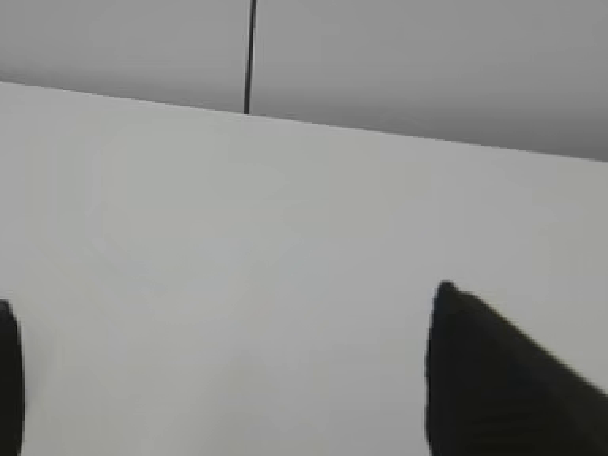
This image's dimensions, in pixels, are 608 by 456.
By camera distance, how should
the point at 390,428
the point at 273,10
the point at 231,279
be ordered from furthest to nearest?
the point at 273,10 → the point at 231,279 → the point at 390,428

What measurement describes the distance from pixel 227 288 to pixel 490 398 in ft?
1.130

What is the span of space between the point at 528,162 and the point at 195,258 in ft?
0.875

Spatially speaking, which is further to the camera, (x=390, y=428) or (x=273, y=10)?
(x=273, y=10)

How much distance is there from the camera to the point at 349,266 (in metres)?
0.466

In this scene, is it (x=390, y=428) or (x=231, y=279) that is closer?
(x=390, y=428)

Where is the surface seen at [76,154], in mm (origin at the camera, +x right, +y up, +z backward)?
(-158, 51, -527)

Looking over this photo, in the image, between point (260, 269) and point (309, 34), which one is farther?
point (309, 34)

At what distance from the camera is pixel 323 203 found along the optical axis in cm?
51.3

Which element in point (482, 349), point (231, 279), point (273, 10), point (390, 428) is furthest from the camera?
point (273, 10)

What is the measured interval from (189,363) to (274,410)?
0.164ft

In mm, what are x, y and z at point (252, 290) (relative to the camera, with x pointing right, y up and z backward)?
(-29, -35, -439)

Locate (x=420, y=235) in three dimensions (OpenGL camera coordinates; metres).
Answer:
(0.073, -0.004, -0.499)

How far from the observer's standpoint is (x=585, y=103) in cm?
57.1

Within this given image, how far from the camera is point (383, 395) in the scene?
0.392 m

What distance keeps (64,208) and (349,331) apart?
0.640ft

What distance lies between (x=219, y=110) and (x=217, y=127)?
0.025 m

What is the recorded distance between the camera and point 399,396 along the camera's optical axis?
0.393m

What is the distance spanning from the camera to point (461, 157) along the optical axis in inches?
22.78

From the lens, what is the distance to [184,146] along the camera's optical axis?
550mm

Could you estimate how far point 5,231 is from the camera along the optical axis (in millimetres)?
454

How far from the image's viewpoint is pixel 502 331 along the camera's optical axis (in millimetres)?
107

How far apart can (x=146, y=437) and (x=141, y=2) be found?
1.045 feet
